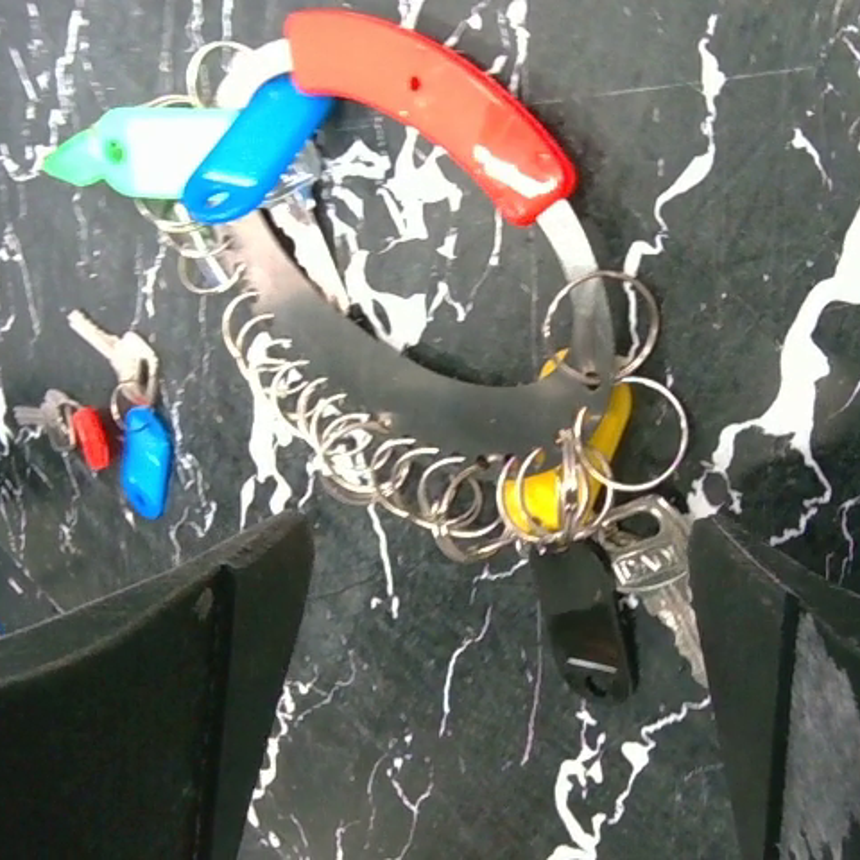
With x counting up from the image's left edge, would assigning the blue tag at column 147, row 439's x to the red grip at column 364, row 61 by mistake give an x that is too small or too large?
Too small.
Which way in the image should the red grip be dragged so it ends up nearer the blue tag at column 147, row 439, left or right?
Left.
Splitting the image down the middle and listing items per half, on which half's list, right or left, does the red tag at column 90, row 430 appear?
Left.
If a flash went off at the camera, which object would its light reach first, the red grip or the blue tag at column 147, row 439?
The red grip.
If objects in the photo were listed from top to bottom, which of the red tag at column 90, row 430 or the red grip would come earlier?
The red grip.
